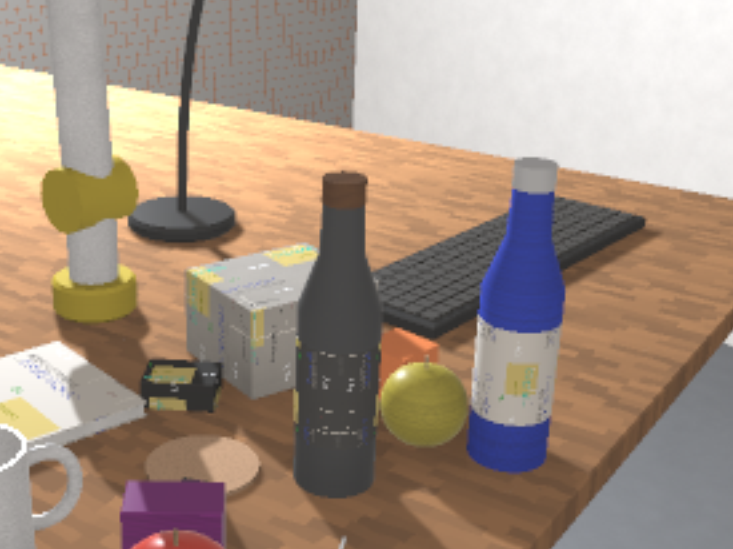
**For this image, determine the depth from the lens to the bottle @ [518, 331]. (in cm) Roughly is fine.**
84 centimetres

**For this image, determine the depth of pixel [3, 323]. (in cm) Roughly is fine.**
108 centimetres

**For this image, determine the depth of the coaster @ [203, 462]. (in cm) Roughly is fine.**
86 centimetres

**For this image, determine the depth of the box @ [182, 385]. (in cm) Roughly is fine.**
93 centimetres

